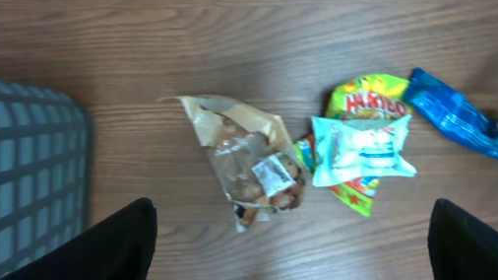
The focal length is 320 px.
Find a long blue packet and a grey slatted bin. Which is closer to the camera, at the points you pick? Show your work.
Long blue packet: at (439, 103), depth ≈ 39.7 cm
Grey slatted bin: at (32, 126), depth ≈ 28.0 cm
Compare the depths: 28.0 < 39.7
Closer to the camera: grey slatted bin
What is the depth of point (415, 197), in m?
0.432
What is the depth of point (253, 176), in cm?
37.4
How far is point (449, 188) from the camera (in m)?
0.433
